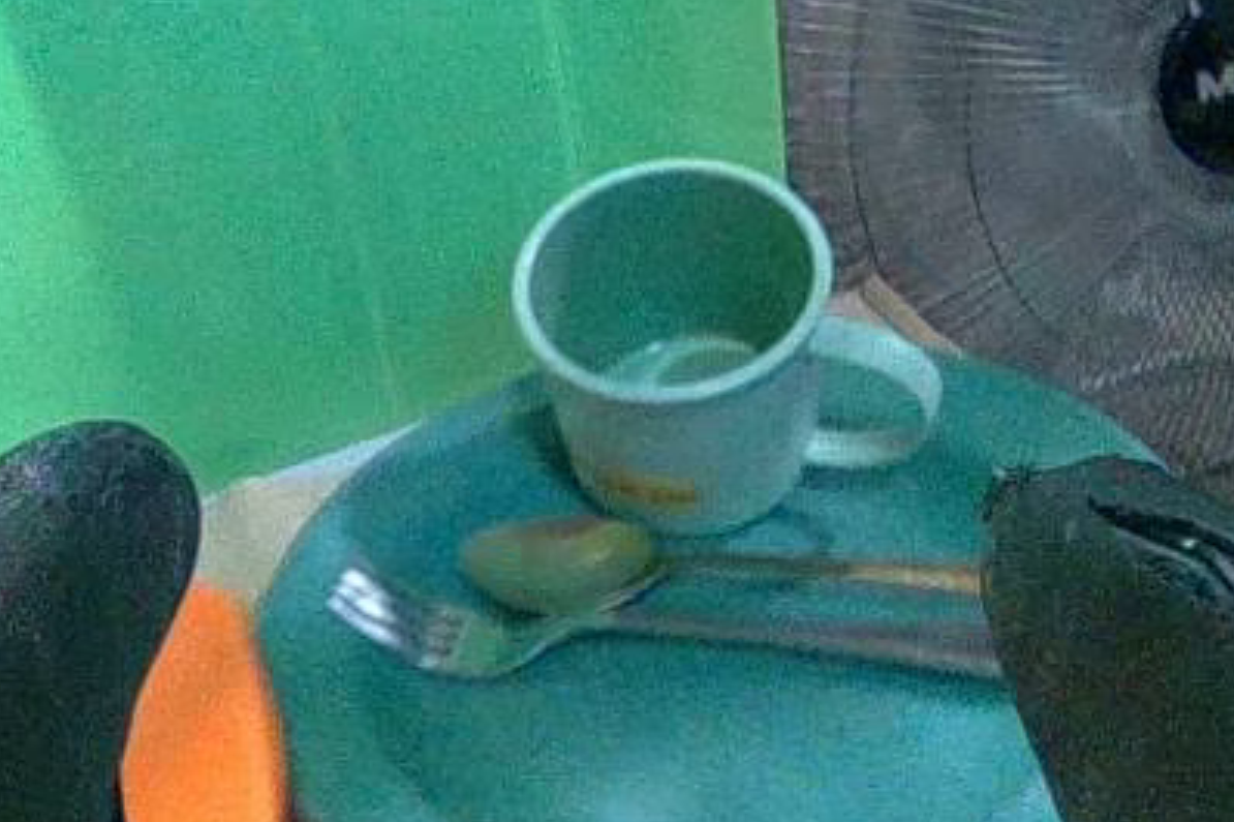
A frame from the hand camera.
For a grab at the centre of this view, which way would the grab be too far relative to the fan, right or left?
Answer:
left
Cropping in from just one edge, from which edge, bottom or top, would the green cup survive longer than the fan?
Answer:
top
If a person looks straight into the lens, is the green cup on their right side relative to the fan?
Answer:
yes
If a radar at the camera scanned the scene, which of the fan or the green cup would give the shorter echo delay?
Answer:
the green cup
